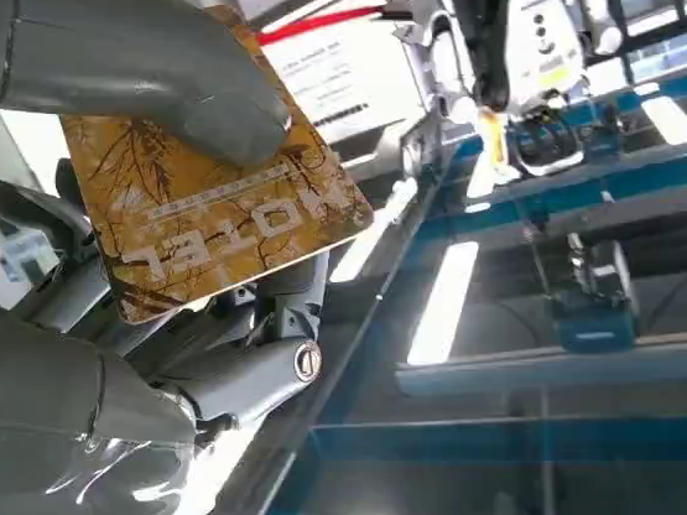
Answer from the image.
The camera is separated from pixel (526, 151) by 2.02 m.
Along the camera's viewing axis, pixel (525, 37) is 1.75 m out.
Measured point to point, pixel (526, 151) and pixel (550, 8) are 0.48 m apart.
